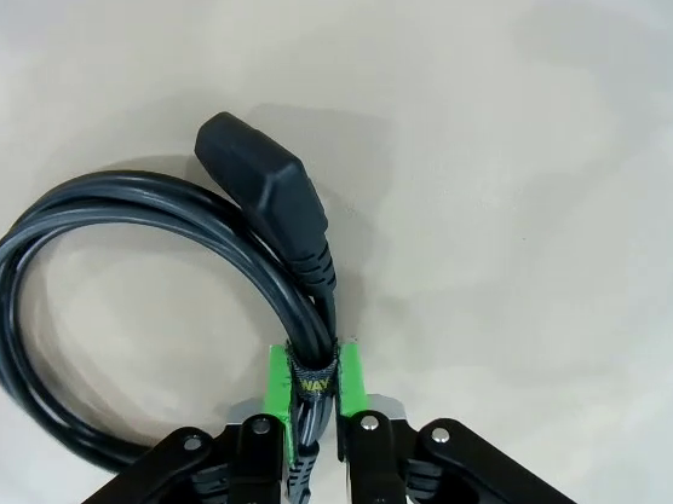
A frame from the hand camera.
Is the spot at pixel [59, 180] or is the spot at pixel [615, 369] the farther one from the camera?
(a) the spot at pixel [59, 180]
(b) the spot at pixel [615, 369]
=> b
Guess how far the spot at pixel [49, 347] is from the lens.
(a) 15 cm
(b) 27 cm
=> a
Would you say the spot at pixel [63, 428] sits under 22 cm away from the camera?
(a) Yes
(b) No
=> a
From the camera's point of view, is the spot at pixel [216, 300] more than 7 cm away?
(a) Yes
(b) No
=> a
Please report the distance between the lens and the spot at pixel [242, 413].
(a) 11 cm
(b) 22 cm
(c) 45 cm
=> a
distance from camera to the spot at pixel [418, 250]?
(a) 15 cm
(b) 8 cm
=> a
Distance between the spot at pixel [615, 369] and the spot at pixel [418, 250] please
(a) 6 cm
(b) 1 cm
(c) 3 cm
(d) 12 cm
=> d
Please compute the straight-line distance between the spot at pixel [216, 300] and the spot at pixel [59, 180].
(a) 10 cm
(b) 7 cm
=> b
